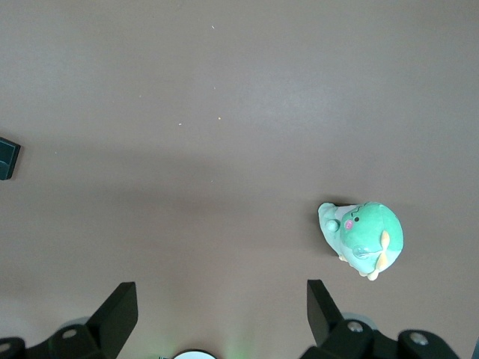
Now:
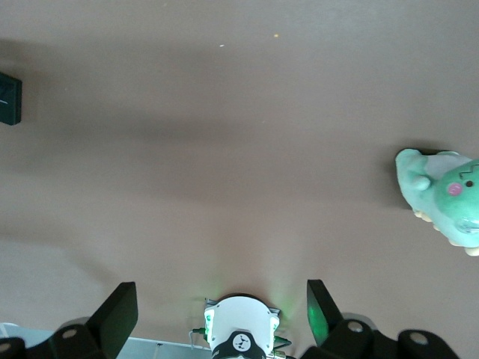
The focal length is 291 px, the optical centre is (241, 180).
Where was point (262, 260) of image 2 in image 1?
[214, 310]
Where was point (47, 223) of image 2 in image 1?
[11, 274]
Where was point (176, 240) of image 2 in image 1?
hidden
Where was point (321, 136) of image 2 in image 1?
[257, 193]
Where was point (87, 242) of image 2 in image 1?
[48, 294]
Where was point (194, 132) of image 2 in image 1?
[156, 189]
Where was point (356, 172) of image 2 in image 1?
[289, 223]
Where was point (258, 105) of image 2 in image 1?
[207, 167]
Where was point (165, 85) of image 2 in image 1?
[136, 151]
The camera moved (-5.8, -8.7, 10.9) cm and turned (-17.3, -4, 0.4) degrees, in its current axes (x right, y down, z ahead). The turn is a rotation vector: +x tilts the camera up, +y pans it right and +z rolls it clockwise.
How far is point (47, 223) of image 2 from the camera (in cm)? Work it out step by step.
Match in image 1: (11, 274)
Lens distortion: small
Without the rotation = (11, 274) rotated by (17.3, 4, -0.4) degrees = (52, 182)
Disparity in y = 182 - 223 = -41 px
Pixels from centre = 182 - 180 = 2 px
Depth = (focal length * move down - pixels from centre * move ahead) / disparity = (291 * (-8.7) - 2 * 10.9) / (-41) = (-2531.7 - 21.8) / (-41) = -2553.5 / (-41) = 62.3 cm
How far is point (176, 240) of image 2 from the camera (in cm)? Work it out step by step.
Match in image 1: hidden, so can't triangulate
Estimated depth ≈ 63.2 cm
